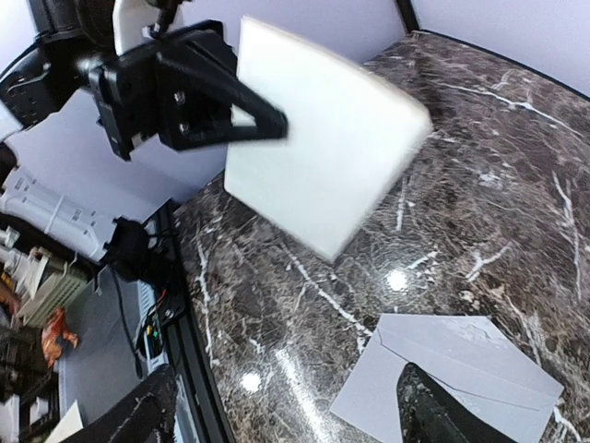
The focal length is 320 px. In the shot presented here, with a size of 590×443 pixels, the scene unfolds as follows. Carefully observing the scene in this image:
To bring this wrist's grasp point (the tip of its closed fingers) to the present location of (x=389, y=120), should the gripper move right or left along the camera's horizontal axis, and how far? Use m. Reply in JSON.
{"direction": "right", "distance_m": 0.041}

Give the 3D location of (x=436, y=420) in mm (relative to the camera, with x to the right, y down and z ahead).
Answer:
(39, 51, 64)

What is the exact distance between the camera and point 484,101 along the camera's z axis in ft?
1.343

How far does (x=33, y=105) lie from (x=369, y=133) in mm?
262

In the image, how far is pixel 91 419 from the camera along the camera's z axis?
0.466 meters

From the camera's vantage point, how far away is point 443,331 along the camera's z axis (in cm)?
29.2

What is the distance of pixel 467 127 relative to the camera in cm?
40.3

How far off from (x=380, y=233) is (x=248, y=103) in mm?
292

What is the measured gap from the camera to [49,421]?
1.634 ft

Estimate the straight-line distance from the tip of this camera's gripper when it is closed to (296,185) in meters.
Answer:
0.113

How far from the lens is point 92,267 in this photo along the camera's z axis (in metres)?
0.710

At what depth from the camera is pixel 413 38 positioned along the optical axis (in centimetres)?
58.6

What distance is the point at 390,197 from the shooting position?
41.5 cm

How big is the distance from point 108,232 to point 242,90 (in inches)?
15.44

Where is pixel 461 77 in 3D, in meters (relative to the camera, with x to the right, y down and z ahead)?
(0.308, -0.256, 0.459)

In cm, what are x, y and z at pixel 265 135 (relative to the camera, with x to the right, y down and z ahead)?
(-1.1, -4.5, 16.1)

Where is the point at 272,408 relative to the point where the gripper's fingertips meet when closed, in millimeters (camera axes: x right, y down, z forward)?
(-17, 173, 245)

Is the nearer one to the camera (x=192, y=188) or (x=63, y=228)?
(x=63, y=228)

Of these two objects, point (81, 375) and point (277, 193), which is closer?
point (277, 193)

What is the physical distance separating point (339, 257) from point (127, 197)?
0.513m

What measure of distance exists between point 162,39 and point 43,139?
0.548m

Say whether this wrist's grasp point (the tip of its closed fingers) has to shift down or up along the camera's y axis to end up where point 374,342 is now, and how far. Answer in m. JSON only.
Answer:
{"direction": "down", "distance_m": 0.081}

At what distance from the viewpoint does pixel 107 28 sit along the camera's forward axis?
0.169m

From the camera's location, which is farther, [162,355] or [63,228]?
[162,355]

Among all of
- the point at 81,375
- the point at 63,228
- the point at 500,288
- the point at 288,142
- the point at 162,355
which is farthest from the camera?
the point at 81,375

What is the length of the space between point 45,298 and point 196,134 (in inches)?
31.45

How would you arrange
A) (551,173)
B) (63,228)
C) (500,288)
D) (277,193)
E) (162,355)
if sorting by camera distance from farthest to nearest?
1. (162,355)
2. (63,228)
3. (551,173)
4. (500,288)
5. (277,193)
